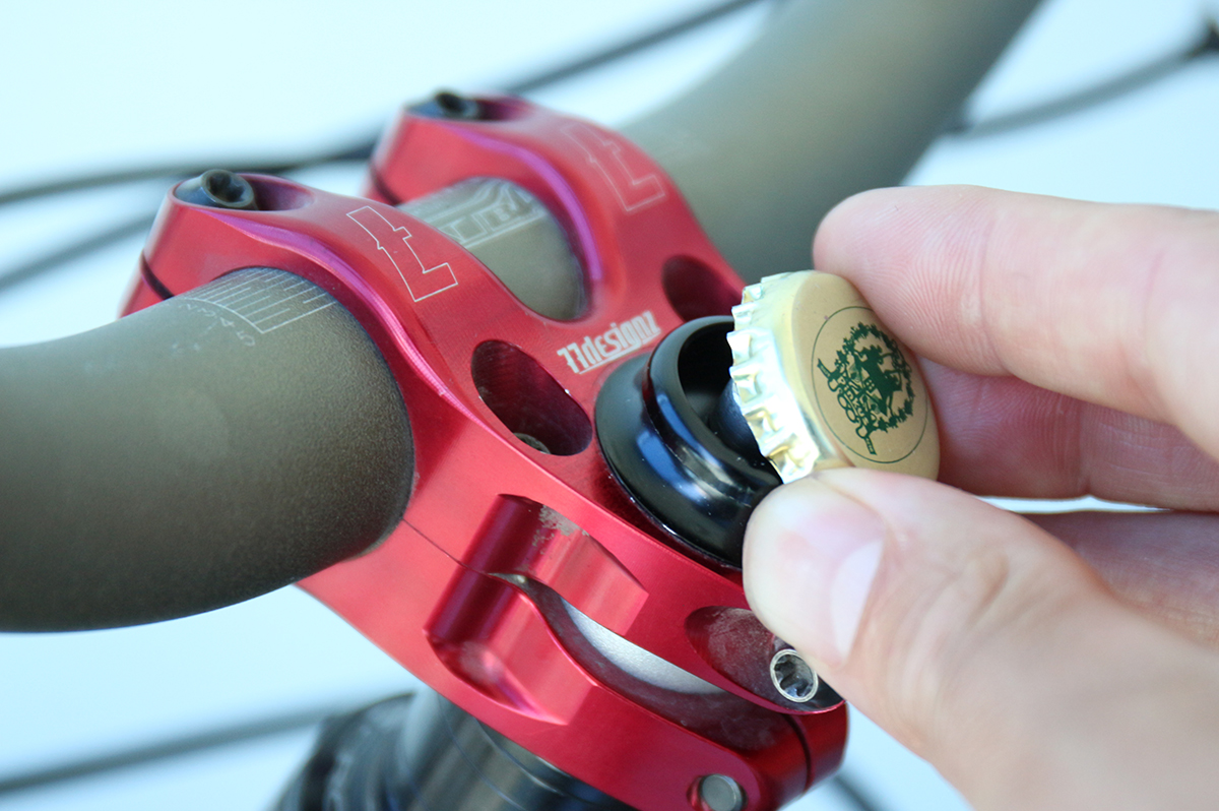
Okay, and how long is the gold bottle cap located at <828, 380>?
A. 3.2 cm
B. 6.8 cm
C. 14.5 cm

A. 3.2 cm

